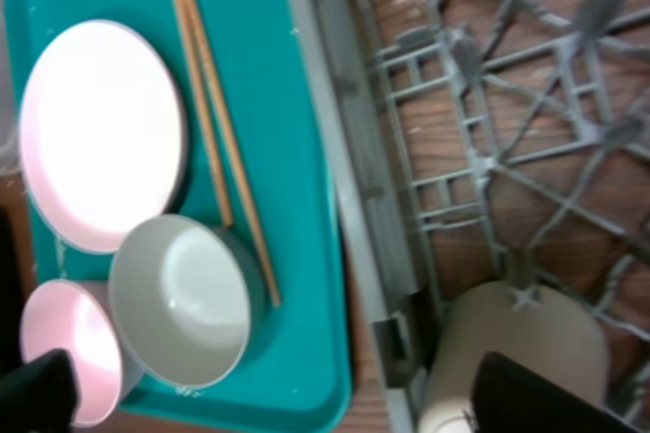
<question>How should I move, left or right, to get my gripper in line with the bowl at pixel (187, 286)?
a: right
b: left</question>
<answer>b</answer>
<question>From the jaws, how far left or right is the teal tray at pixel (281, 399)?</question>
<answer>0.5 cm right</answer>
<question>After a 11 cm push forward along its pointing axis, is the end effector still shy of the bowl at pixel (187, 286)?
a: No
b: Yes</question>
<answer>b</answer>
<question>How far does the hand need to go straight ahead to be even with the teal tray?
a: 70.1 cm
b: 17.5 cm
c: 35.1 cm</question>
<answer>b</answer>
<question>How much higher or lower than the tool line is the teal tray, as seen by the wrist camera?
a: 19.7 cm up
b: 19.7 cm down</question>
<answer>b</answer>
